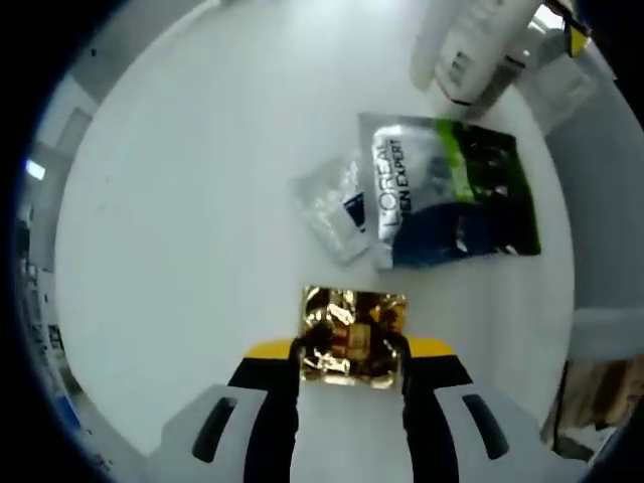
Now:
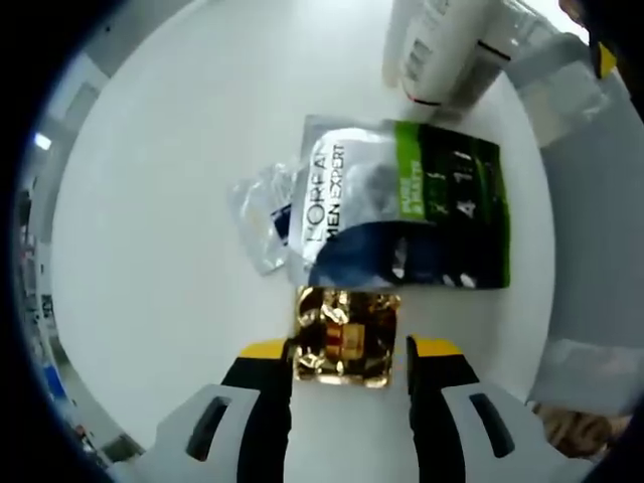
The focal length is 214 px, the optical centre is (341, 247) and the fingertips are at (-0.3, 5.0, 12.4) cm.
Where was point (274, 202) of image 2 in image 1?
[344, 193]
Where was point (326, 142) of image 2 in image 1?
[383, 137]
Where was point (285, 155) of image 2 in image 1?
[346, 149]
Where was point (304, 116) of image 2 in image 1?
[355, 115]
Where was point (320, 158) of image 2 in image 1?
[381, 151]
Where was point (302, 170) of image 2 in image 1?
[367, 162]
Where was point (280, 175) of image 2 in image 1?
[344, 168]
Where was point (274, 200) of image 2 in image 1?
[343, 191]
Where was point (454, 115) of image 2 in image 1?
[478, 113]
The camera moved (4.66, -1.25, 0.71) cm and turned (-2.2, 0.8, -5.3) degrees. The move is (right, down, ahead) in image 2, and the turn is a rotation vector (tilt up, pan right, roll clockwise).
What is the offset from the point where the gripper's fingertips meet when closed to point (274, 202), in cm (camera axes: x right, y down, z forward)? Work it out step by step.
Same point in image 1: (344, 193)
Lens distortion: small
With the camera's turn undone = (344, 193) rotated by (2.2, -0.8, 5.3) degrees = (346, 185)
Disparity in x = 346 - 274 = 72 px
Pixels from centre = 346 - 341 = 5 px
Depth = (focal length * move right - pixels from centre * move ahead) / disparity = (214 * 4.66 - 5 * 0.71) / 72 = (997.24 - 3.55) / 72 = 993.69 / 72 = 13.8 cm
Right of the camera ~ -4.6 cm
Down from the camera ~ -3.1 cm
From the fingertips = (right, down, depth) - fingertips = (-4.6, -3.1, 13.8) - (-0.3, 5.0, 12.4) = (-4.3, -8.1, 1.4) cm
Between the fingers? no
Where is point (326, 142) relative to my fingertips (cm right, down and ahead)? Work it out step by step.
Same point in image 1: (383, 137)
Lens distortion: too large to triangulate
Estimated depth ~ 13.2 cm
Right of the camera ~ -1.0 cm
Down from the camera ~ -7.1 cm
From the fingertips = (right, down, depth) - fingertips = (-1.0, -7.1, 13.2) - (-0.3, 5.0, 12.4) = (-0.7, -12.1, 0.8) cm
Between the fingers? no
